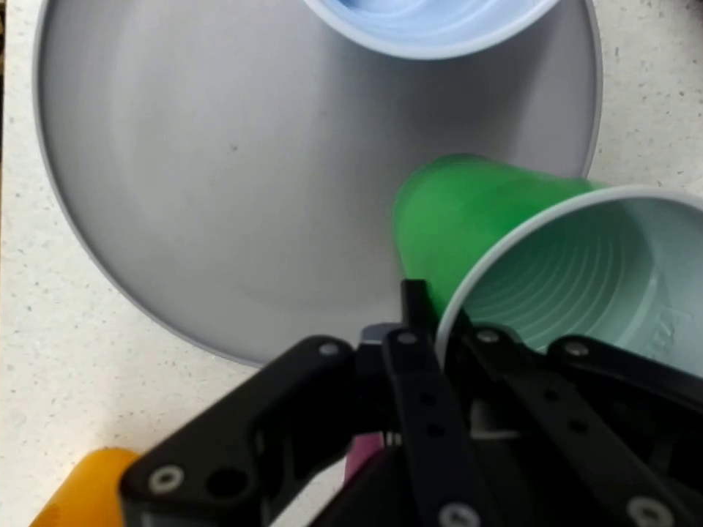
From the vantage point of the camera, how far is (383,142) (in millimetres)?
268

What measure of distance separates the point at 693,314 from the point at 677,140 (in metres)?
0.150

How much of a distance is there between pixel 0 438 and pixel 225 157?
232 millimetres

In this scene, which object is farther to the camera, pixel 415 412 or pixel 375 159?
pixel 375 159

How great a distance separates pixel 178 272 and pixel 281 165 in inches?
3.16

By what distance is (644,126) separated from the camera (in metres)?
0.277

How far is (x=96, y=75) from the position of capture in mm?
247

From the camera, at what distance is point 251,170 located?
0.269 meters

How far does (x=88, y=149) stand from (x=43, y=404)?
0.164 meters

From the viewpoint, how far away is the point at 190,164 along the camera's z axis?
0.266m

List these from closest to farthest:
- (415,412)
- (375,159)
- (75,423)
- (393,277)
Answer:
(415,412), (375,159), (393,277), (75,423)

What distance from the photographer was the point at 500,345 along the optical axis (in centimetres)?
12.6

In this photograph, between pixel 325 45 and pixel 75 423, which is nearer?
pixel 325 45

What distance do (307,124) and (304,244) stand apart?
2.46 inches

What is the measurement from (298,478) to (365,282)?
0.188 metres

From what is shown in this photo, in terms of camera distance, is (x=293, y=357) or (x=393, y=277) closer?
(x=293, y=357)

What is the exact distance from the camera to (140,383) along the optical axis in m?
0.315

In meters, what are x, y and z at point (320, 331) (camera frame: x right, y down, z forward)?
(-0.018, 0.038, 0.303)

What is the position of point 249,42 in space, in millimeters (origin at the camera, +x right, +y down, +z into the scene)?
(-48, -104, 248)

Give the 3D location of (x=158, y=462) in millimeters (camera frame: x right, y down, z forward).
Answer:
(-31, 32, 86)

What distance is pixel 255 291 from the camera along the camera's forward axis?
293 mm

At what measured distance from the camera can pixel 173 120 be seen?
0.257 metres

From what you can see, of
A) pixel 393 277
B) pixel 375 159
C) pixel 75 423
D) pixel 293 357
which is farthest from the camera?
pixel 75 423
